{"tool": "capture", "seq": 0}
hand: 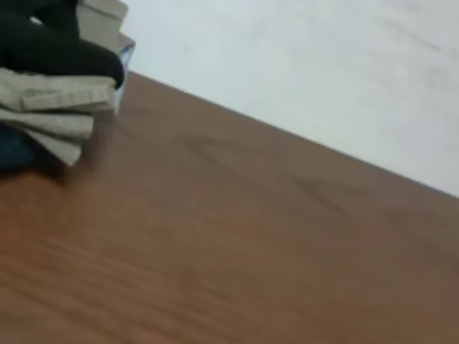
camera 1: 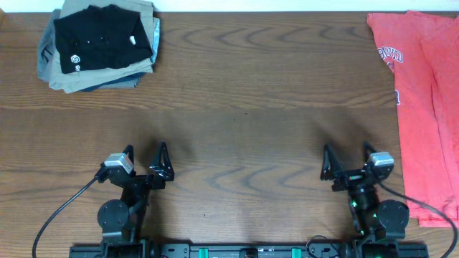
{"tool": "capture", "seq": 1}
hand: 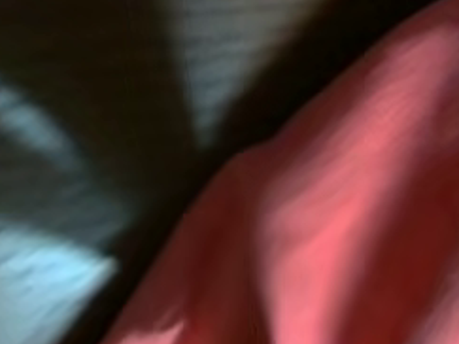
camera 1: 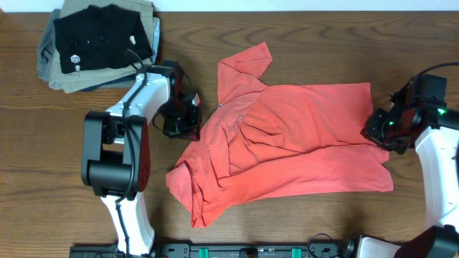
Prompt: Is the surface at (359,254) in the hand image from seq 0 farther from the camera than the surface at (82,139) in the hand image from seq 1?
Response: Yes

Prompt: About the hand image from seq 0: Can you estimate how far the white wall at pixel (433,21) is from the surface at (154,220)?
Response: Approximately 34.8 cm

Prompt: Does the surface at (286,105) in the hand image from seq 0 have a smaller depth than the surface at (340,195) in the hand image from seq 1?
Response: No

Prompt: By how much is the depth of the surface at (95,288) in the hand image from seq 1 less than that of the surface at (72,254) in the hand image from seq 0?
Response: 26.6 cm

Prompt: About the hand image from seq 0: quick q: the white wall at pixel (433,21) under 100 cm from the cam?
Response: Yes

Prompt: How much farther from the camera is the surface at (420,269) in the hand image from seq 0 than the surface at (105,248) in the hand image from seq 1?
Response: 42.6 cm

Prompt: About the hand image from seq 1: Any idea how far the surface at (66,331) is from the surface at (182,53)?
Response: Approximately 5.1 cm

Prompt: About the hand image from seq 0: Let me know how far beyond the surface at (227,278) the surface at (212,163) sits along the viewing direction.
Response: Approximately 12.0 cm

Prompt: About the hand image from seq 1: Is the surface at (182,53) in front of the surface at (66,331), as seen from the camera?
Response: Yes

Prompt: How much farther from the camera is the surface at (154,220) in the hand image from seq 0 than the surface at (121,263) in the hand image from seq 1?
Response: 32.6 cm

